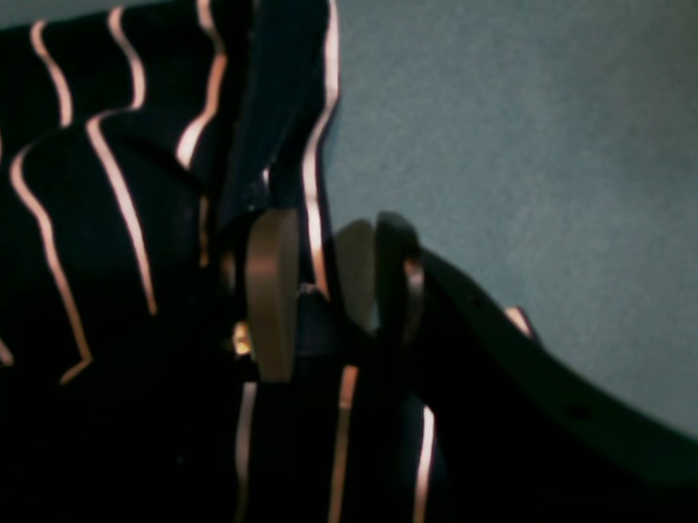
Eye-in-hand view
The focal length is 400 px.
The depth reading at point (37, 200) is 10.4 cm.
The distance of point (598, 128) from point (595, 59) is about 1.7 cm.
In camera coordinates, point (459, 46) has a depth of 10.7 cm.
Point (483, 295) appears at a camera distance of 8.2 cm.
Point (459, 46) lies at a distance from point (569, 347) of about 9.1 cm.
